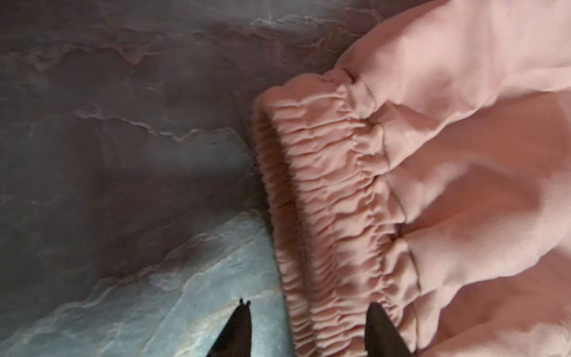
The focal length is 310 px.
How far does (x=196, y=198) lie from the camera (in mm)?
115

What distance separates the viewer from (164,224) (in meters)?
0.11

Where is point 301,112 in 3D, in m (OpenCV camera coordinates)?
(0.006, -0.020, 0.099)

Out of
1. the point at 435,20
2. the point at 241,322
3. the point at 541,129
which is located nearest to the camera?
the point at 241,322

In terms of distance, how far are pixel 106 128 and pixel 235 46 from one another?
0.163 ft

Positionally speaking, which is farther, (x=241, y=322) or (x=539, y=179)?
(x=539, y=179)

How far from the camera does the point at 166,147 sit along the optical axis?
109 mm

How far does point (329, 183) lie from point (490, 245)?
67 mm

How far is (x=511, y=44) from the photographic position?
0.422ft

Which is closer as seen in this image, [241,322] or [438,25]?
[241,322]

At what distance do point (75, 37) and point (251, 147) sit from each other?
6.3 centimetres

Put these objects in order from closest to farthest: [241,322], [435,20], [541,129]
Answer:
[241,322]
[435,20]
[541,129]

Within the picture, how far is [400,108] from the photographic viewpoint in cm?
11.3

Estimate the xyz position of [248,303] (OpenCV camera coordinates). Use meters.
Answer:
(-0.013, 0.044, 0.127)

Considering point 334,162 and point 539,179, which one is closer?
point 334,162

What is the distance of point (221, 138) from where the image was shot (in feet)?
0.38

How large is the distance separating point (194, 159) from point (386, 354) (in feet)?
0.26

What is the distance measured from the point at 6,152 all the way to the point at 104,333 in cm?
5.9

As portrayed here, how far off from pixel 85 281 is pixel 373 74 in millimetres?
113

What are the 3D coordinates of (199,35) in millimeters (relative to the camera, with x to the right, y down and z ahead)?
(-30, -47, 107)

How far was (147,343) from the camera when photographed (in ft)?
0.38

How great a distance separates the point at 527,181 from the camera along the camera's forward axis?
0.12 meters

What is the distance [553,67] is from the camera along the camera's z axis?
0.462ft
